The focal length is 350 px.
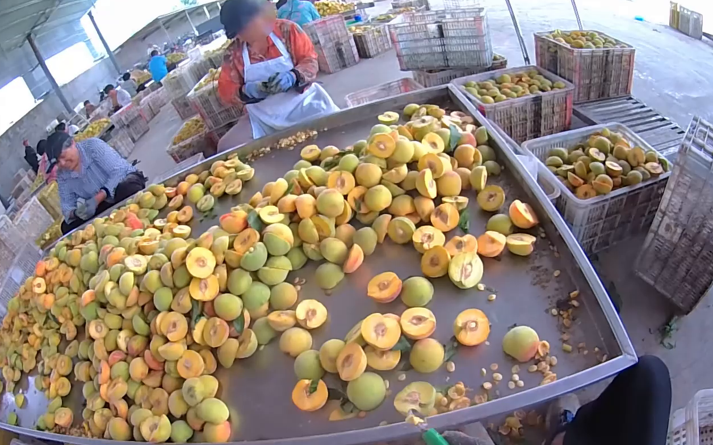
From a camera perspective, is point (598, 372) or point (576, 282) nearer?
point (598, 372)

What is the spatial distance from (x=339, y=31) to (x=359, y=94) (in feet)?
5.148

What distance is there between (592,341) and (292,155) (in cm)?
109.3

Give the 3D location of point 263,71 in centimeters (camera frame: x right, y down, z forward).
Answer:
(-40.6, -68.1, 141.0)

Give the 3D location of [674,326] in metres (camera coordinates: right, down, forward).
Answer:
(1.029, 0.280, 0.737)

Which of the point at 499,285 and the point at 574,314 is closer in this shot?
the point at 574,314

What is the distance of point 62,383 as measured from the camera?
0.676 metres

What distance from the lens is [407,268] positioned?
2.391 ft

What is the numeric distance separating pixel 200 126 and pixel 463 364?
2282 millimetres

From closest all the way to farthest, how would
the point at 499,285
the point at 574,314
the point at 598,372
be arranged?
the point at 598,372 < the point at 574,314 < the point at 499,285

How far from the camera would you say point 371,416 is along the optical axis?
0.498 m

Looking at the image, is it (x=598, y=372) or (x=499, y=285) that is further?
(x=499, y=285)

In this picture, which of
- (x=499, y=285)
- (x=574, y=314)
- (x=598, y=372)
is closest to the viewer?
(x=598, y=372)

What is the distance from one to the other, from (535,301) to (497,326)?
0.298 ft

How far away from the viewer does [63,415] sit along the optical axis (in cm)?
58.5

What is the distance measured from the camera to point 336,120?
1241 mm

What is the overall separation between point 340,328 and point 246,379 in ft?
0.731

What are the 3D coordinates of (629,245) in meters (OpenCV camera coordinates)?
(0.955, 0.040, 0.953)

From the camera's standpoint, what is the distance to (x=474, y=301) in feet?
1.950

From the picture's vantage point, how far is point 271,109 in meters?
1.542

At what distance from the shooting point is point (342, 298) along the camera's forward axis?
0.713m

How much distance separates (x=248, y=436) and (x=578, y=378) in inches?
22.23

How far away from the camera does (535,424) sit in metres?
0.697
